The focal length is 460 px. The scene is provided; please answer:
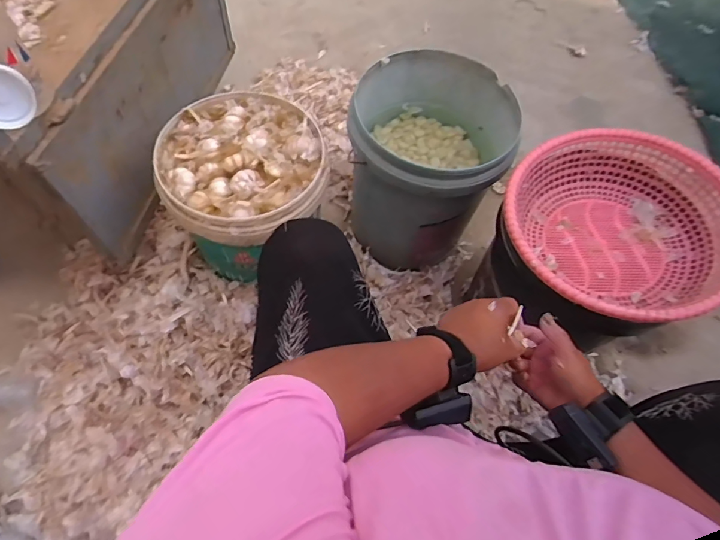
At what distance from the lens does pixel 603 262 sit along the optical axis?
74.2cm

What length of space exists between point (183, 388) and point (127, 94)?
0.527 m

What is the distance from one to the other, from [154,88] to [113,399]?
58.9cm

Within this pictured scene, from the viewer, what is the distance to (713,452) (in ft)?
1.541

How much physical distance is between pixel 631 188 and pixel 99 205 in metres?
0.898

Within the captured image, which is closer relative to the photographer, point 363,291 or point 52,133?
point 363,291

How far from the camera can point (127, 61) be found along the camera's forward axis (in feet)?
2.542

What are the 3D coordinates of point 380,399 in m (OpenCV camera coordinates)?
(0.016, 0.101, 0.357)

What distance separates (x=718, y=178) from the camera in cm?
68.3

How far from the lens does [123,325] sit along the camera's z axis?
0.883 m

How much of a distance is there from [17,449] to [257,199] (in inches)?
25.98

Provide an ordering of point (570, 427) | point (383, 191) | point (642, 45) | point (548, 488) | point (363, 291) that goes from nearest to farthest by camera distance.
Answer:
point (548, 488), point (570, 427), point (363, 291), point (383, 191), point (642, 45)

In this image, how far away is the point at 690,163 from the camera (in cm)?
69.9

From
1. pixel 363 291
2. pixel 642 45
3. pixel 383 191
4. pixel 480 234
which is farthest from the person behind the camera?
pixel 642 45

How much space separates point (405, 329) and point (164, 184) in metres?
0.524

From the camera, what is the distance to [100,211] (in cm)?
76.4

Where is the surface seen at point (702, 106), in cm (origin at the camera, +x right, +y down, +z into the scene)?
(89.8, -42.9, 121.7)

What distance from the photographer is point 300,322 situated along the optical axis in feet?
1.639

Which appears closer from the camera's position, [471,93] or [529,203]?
[529,203]

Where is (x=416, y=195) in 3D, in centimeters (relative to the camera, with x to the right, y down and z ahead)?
(9.8, -13.1, 81.2)

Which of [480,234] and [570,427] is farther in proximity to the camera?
[480,234]

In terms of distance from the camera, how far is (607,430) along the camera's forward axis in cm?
47.2

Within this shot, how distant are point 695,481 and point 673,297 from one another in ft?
1.037
